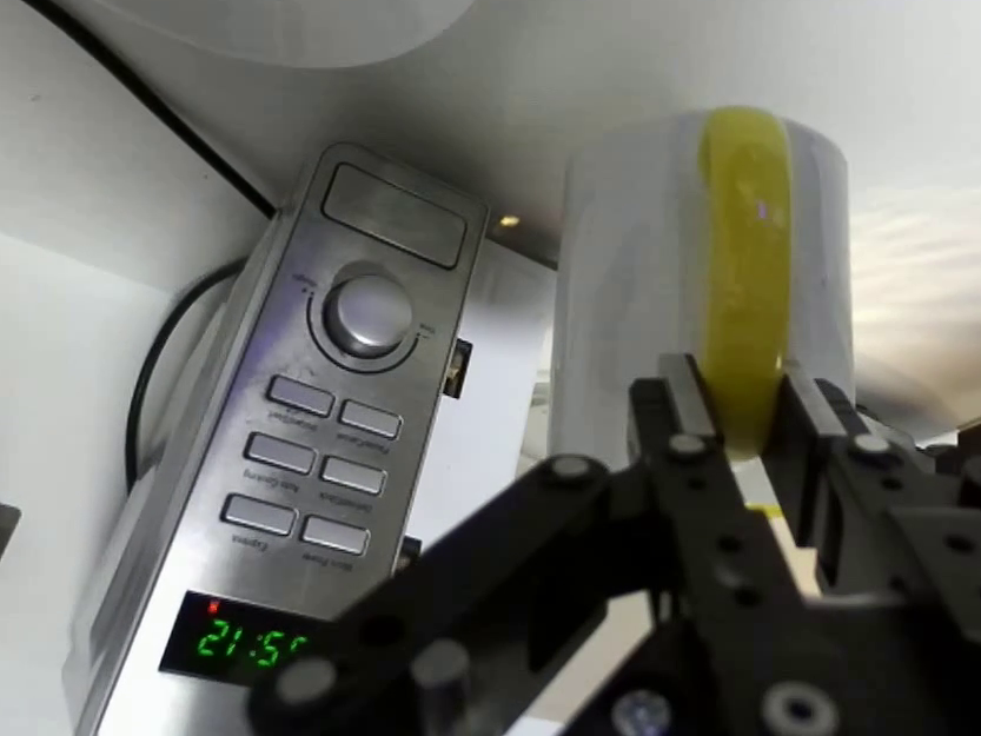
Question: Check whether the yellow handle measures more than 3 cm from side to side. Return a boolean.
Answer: False

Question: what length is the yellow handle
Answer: 7.2 cm

